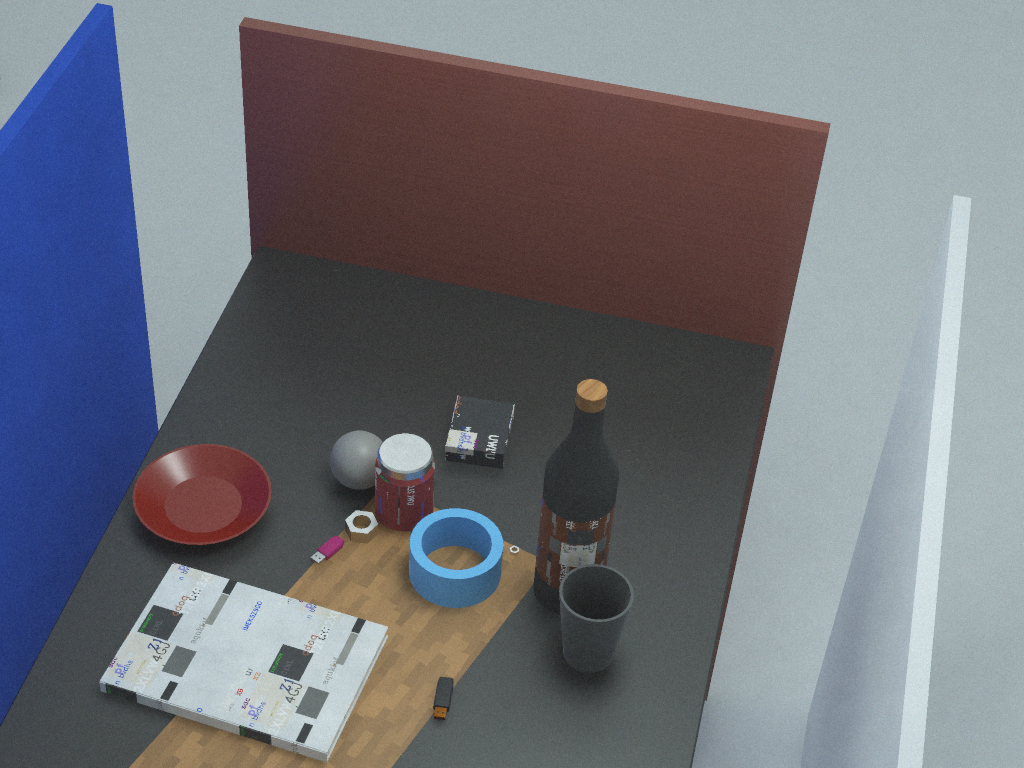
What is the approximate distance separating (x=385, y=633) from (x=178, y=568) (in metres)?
0.24

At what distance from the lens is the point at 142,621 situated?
191.3 cm

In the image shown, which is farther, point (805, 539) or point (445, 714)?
point (805, 539)

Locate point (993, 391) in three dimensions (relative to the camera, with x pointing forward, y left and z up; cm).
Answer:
(334.7, -87.8, -1.4)

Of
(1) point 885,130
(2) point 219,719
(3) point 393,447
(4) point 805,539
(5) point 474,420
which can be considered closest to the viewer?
(2) point 219,719

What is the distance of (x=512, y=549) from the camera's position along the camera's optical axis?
2.03 metres

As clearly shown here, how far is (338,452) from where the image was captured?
2.05m

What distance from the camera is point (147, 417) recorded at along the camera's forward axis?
2645 mm

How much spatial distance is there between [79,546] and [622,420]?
788 millimetres

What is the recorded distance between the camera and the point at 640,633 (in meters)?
1.96

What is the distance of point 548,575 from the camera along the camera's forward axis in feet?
6.37

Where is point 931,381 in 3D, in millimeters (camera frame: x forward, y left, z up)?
(1921, -439, 3)

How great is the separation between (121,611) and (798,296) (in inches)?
74.14

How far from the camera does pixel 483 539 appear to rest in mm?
2006

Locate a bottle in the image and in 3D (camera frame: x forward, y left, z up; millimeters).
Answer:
(576, 498), at (1844, -65, -115)

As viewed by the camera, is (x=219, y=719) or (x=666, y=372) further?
(x=666, y=372)

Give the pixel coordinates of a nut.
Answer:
(358, 521)

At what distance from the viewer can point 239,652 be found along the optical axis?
1.89 metres

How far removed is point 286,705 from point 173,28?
2.52 meters
